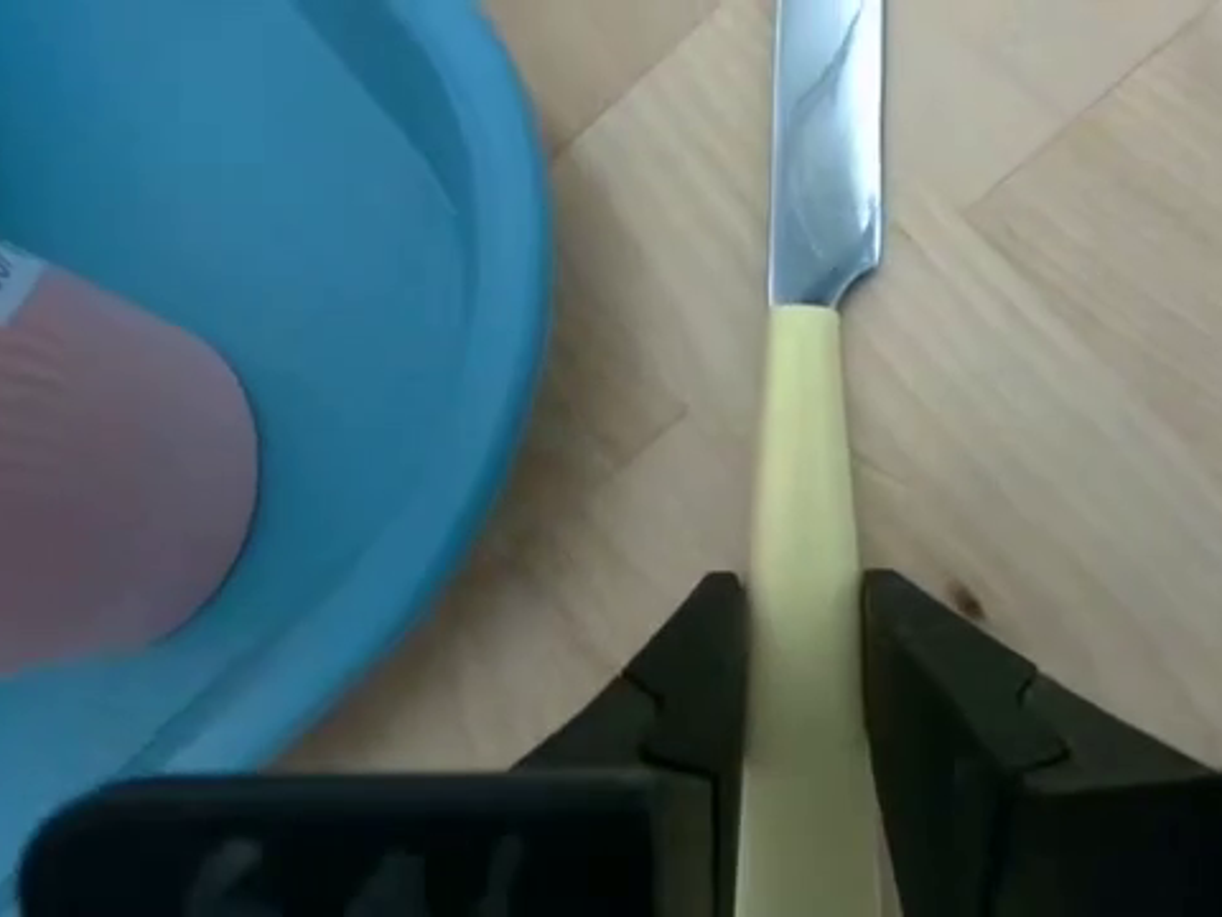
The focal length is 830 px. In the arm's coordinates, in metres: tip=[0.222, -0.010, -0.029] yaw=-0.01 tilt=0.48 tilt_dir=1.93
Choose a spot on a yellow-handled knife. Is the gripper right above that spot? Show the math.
Yellow-handled knife: at (805, 383)
Going straight down, the gripper lands at: (793, 605)
Gap right in the picture ≈ 0.003 m
Gap up in the picture ≈ 0.027 m
Picture right, in the arm's axes = (cos(yaw), sin(yaw)) = (cos(-0.01), sin(-0.01)) = (1.000, -0.010)
Picture up, in the arm's axes = (-sin(yaw), cos(yaw)) = (0.010, 1.000)
Move = gap right * picture right + gap up * picture up = 0.003 * (1.000, -0.010) + 0.027 * (0.010, 1.000) = (0.003, 0.027) m
Goal = tip + move = (0.222, -0.010) + (0.003, 0.027) = (0.225, 0.017) m
Distance to move = sqrt(0.003^2 + 0.027^2) = 0.027 m
Lined up (within 0.02 m)? 0.027 >= 0.02, so no
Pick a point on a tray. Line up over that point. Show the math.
Tray: at (446, 207)
Going straight down, the gripper lands at: (793, 605)
Gap right in the picture ≈ -0.053 m
Gap up in the picture ≈ 0.058 m
Picture right, in the arm's axes = (cos(yaw), sin(yaw)) = (cos(-0.01), sin(-0.01)) = (1.000, -0.010)
Picture up, in the arm's axes = (-sin(yaw), cos(yaw)) = (0.010, 1.000)
Move = gap right * picture right + gap up * picture up = -0.053 * (1.000, -0.010) + 0.058 * (0.010, 1.000) = (-0.052, 0.059) m
Goal = tip + move = (0.222, -0.010) + (-0.052, 0.059) = (0.170, 0.049) m
Distance to move = sqrt((-0.052)^2 + 0.059^2) = 0.079 m
Lined up before the move (within 0.02 m)? 0.079 >= 0.02, so no
